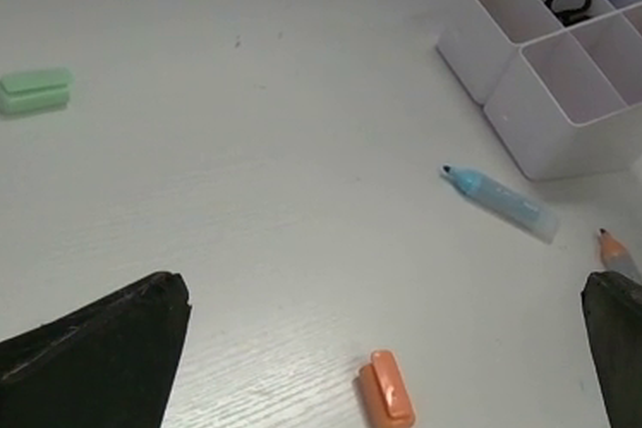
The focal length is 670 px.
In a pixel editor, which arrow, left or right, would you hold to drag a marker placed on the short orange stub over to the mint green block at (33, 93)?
left
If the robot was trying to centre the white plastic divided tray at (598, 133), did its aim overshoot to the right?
no
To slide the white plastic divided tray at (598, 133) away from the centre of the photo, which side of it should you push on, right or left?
left
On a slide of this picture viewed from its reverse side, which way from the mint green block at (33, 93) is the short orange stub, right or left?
left
